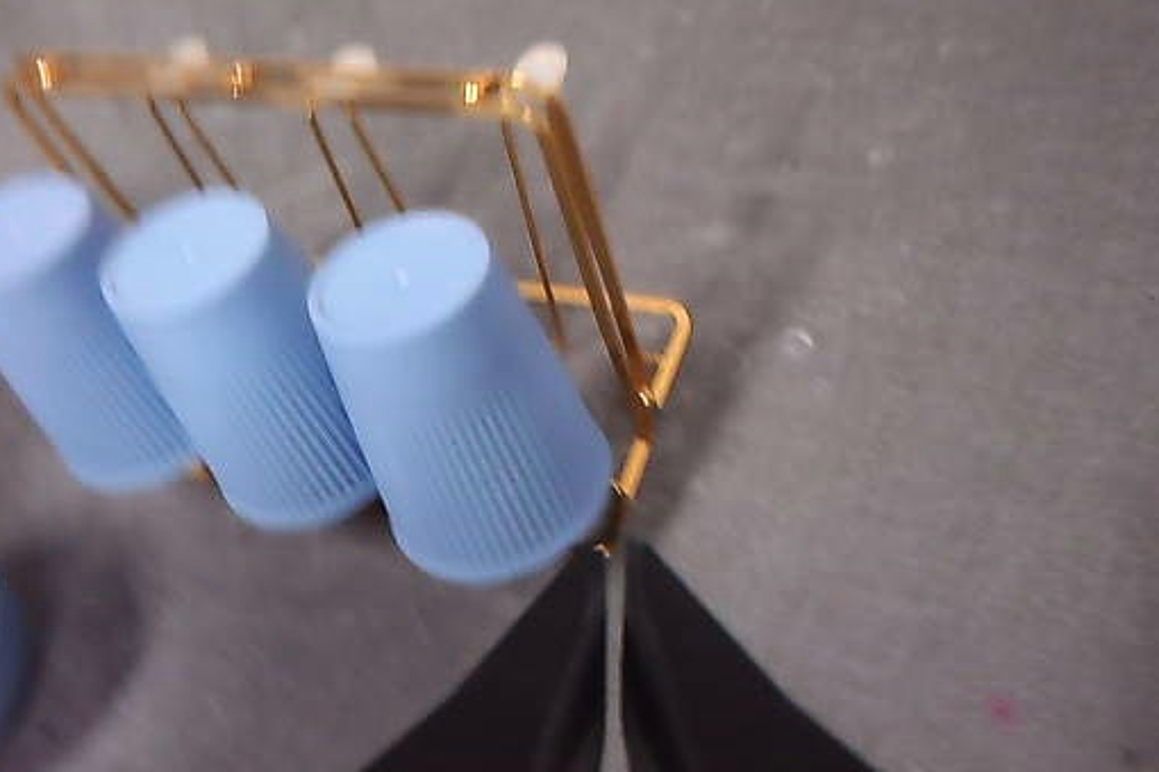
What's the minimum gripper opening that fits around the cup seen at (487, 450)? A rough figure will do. 6cm
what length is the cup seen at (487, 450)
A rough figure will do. 12cm
